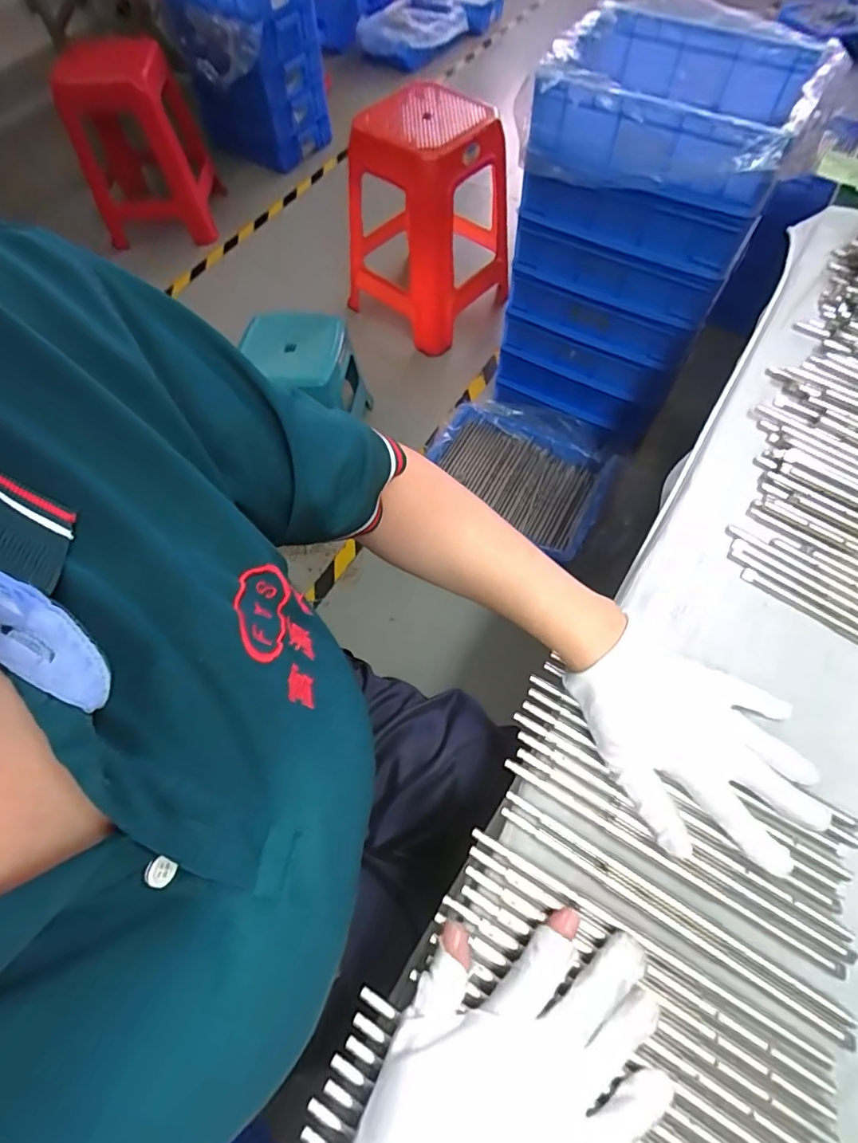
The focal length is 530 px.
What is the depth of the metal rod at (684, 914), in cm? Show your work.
Opposite edges: (516, 789), (853, 1026)
True span: about 24.1 cm
Span in pixels = sqrt((853 - 516)^2 + (1026 - 789)^2) = 412 px
Depth = focal length * true span / span in pixels = 530 * 24.1 / 412 = 31.0 cm
